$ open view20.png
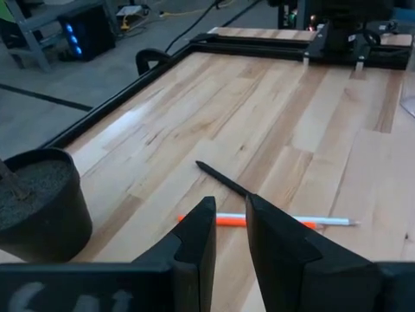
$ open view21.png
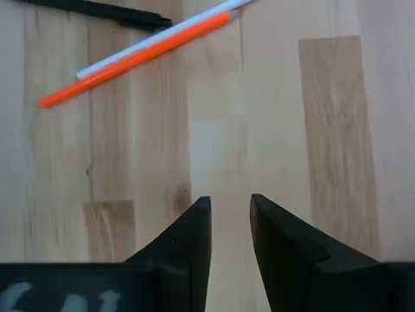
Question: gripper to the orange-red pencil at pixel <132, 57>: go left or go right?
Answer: Left.

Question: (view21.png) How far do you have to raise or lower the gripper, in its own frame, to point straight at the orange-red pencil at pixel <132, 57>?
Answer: Up by 5.5 cm.

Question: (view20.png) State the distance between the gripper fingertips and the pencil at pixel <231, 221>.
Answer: Roughly 23.5 cm.

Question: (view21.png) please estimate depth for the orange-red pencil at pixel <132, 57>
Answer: Roughly 21.8 cm.

